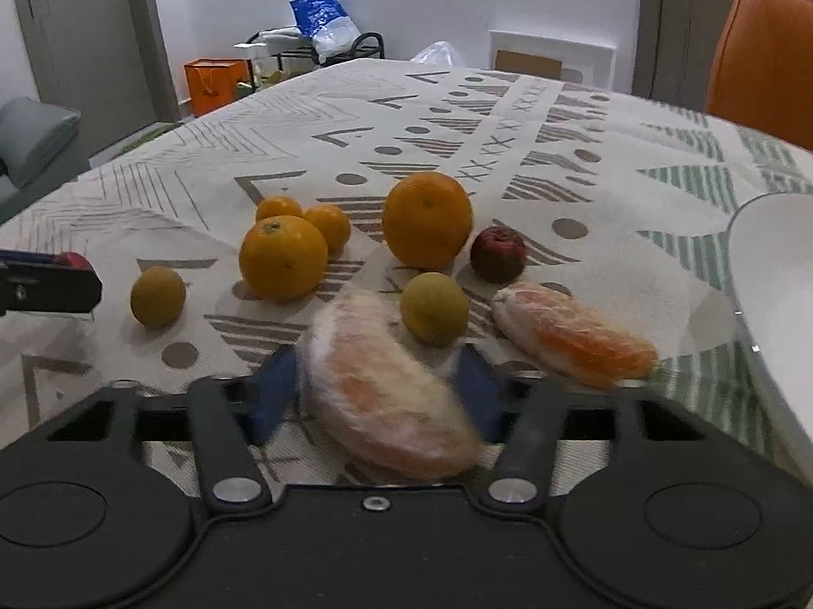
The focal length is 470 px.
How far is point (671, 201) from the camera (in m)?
0.237
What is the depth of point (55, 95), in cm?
200.8
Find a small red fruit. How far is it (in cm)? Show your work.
Location: (497, 249)
Opposite edges: (470, 254), (526, 254)
Apparent size = 526 - 470 = 56 px
True size ~ 2.5 cm
Depth = focal length * true size / apparent size = 470 * 2.5 / 56 = 21.0 cm
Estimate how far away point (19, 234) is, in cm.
27.1
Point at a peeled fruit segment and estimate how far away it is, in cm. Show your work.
Location: (371, 396)
Opposite edges: (332, 437), (423, 365)
Apparent size = sqrt((423 - 332)**2 + (437 - 365)**2) = 116 px
True size ~ 3.2 cm
Depth = focal length * true size / apparent size = 470 * 3.2 / 116 = 13.0 cm
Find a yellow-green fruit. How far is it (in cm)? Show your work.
Location: (434, 303)
Opposite edges: (408, 282), (461, 335)
Apparent size = sqrt((461 - 408)**2 + (335 - 282)**2) = 75 px
True size ~ 2.8 cm
Depth = focal length * true size / apparent size = 470 * 2.8 / 75 = 17.5 cm
